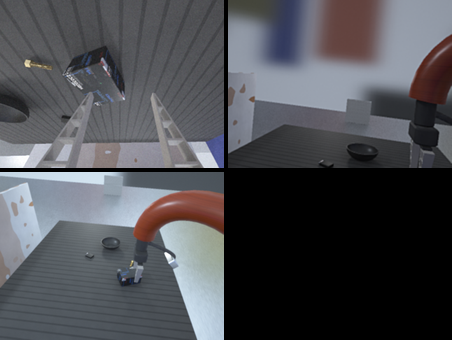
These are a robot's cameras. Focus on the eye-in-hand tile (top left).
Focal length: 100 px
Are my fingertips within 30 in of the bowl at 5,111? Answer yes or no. yes
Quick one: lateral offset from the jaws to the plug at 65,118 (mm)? 195 mm left
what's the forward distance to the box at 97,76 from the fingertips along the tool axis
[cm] 2.7 cm
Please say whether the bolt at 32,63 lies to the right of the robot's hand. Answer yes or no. no
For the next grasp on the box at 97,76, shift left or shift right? left
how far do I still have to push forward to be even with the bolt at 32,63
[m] 0.066 m
